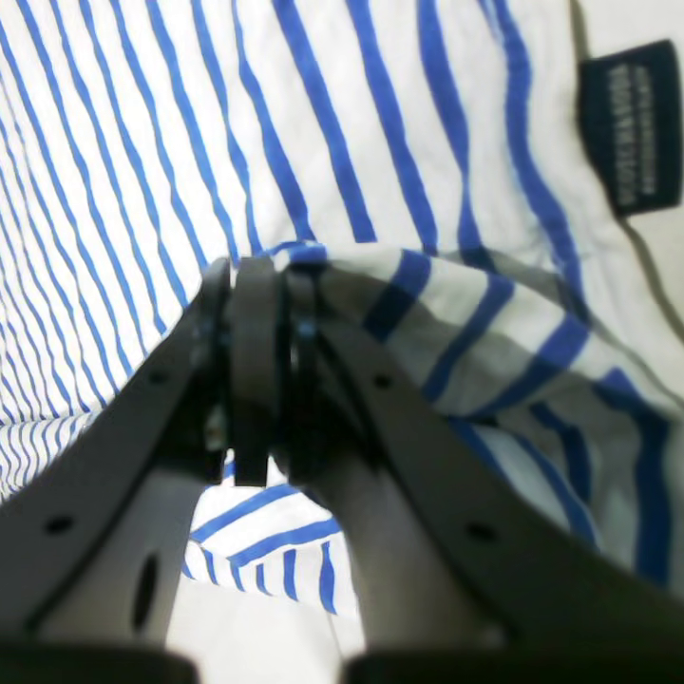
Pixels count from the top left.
If only the left half of the picture were kept, would the small dark label at [631, 115] be cropped out?
yes
Want the small dark label at [631, 115] farther from the image centre? Push it from which side, left or right?
left
